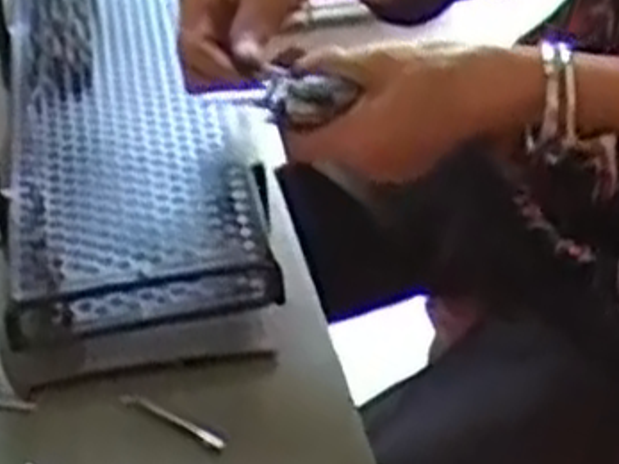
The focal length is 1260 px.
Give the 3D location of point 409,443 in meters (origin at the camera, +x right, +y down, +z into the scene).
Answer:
(0.073, 0.155, 0.924)

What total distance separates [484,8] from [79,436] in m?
0.500

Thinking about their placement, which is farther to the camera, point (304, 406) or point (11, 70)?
point (11, 70)

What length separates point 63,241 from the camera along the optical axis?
703mm

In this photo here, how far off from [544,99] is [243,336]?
0.209 metres

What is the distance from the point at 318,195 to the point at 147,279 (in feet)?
0.770

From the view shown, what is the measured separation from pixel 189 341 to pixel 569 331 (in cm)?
23.3

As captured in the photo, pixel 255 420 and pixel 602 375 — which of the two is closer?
pixel 255 420

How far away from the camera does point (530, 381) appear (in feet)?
2.677

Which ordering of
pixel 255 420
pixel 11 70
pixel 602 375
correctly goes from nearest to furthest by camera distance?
pixel 255 420 → pixel 602 375 → pixel 11 70

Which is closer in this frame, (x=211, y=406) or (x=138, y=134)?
(x=211, y=406)

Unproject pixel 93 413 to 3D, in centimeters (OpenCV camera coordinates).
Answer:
(-11.6, 9.7, 66.9)

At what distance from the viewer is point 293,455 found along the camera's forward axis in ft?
2.158

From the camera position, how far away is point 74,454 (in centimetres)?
65.2

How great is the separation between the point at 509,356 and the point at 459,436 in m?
0.114

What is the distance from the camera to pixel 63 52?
876 mm

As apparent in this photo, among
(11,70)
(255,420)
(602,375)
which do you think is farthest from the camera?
(11,70)

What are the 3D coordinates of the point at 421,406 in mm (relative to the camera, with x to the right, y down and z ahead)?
(79, 122, 887)

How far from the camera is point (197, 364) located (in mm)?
698

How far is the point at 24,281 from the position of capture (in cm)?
67.9

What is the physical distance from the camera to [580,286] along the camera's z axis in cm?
80.1

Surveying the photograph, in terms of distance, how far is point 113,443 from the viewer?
0.655 meters

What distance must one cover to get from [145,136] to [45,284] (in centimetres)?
14.7
